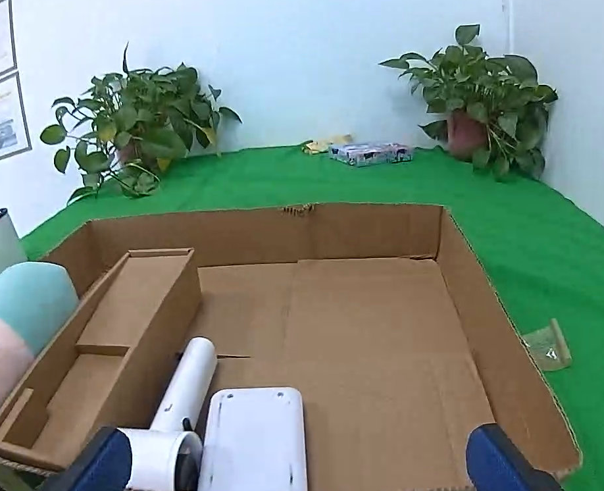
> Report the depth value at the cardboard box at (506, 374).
27.2 centimetres
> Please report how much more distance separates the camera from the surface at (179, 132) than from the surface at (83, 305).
79.3 centimetres
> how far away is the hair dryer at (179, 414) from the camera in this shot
25.9 centimetres
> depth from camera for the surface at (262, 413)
26.9 centimetres
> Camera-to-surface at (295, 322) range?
41.2 centimetres
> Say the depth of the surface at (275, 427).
25.6 centimetres
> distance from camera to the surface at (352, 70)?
124.0 centimetres
